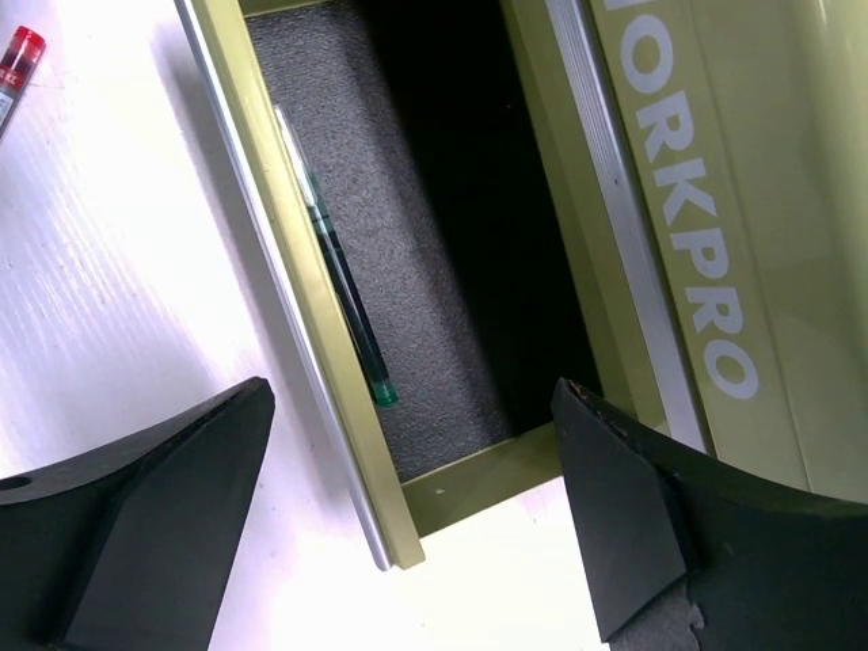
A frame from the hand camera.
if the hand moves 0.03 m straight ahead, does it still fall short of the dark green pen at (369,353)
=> yes
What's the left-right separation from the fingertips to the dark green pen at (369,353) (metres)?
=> left 0.025 m
